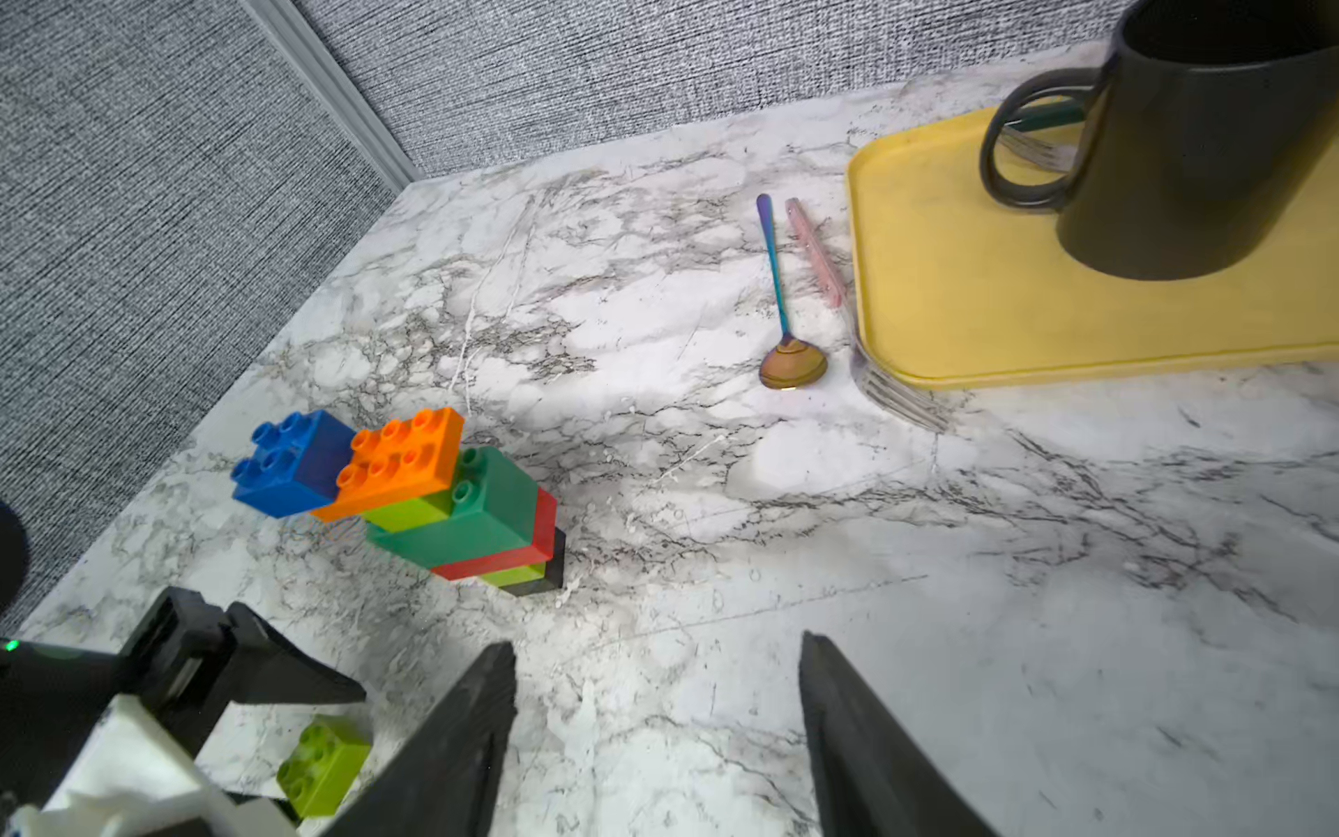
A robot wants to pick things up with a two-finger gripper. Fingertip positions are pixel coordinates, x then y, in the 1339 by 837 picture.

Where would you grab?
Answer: [[354, 538], [395, 416]]

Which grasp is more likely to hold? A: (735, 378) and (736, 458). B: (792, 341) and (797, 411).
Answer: B

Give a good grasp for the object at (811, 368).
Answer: [[752, 382], [839, 368]]

